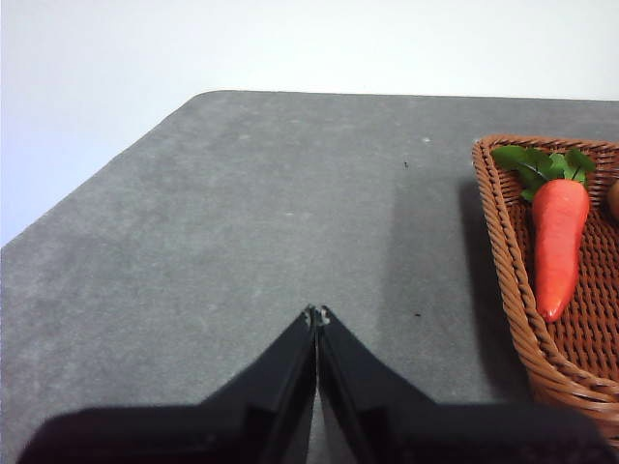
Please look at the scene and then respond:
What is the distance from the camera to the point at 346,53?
71.0 centimetres

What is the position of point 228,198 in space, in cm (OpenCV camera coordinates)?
(-8.8, -3.4, 43.8)

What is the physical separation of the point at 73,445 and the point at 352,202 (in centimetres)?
38.6

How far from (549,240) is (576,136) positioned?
0.343m

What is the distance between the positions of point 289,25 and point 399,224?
18.07 inches

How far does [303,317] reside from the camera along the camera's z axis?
4.77 inches

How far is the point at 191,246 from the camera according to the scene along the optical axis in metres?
0.368

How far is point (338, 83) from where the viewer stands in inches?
28.95

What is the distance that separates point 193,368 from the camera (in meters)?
0.262

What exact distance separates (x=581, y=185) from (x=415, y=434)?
35.1 cm

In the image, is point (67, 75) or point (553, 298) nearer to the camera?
point (553, 298)

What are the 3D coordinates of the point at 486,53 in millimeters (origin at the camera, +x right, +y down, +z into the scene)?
(262, -278, 684)

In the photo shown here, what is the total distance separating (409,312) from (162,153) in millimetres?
376

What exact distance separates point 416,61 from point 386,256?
0.467 meters

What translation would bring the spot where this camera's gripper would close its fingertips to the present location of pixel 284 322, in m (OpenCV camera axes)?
(-0.022, 0.030, 0.170)

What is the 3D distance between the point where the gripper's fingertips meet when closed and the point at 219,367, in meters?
0.160

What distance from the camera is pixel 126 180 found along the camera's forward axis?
1.554 feet

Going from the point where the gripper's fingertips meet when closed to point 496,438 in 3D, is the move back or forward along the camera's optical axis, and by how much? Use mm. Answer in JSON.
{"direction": "back", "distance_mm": 71}

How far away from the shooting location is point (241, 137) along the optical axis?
58.0cm

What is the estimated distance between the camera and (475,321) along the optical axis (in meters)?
0.293

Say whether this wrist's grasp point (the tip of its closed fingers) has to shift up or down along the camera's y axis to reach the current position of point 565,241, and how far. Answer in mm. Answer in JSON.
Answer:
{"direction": "up", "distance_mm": 24}

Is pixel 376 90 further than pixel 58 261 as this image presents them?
Yes

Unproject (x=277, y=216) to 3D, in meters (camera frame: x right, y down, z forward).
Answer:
(-0.037, -0.015, 0.408)

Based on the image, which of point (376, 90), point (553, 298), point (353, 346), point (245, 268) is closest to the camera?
point (353, 346)

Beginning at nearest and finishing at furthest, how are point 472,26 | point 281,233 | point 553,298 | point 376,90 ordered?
1. point 553,298
2. point 281,233
3. point 472,26
4. point 376,90

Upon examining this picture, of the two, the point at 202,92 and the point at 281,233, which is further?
the point at 202,92

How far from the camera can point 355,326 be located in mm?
290
